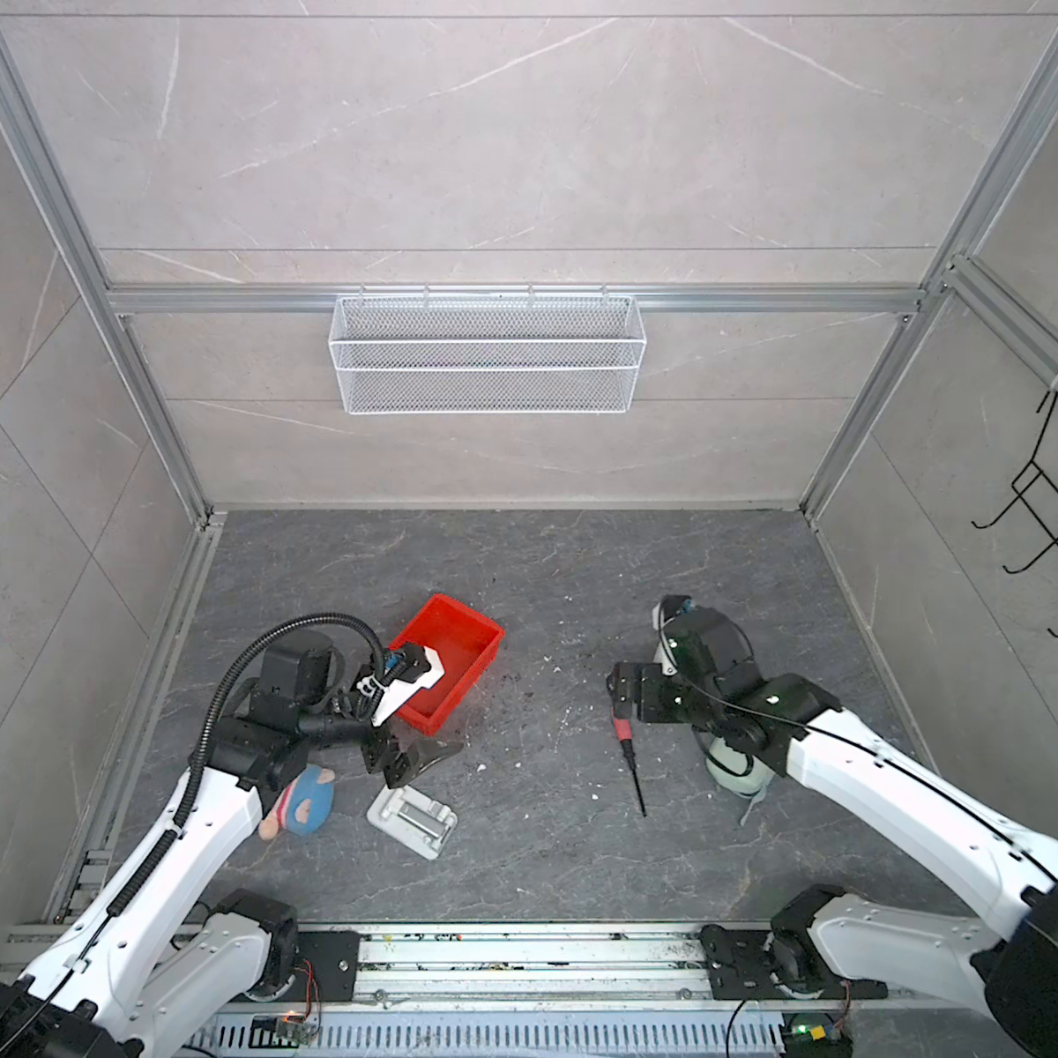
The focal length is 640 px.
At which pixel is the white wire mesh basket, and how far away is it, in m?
(438, 366), 1.025 m
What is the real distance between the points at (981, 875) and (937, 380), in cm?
79.2
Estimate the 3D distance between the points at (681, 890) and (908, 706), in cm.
51.9
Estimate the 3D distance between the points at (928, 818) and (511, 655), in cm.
62.5
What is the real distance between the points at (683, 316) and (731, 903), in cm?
82.1
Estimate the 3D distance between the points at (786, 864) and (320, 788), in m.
0.610
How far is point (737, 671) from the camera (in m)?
0.625
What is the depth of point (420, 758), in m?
0.651
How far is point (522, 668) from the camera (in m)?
1.010
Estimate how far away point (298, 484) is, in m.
1.237
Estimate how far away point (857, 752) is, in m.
0.522
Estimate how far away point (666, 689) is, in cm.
73.1
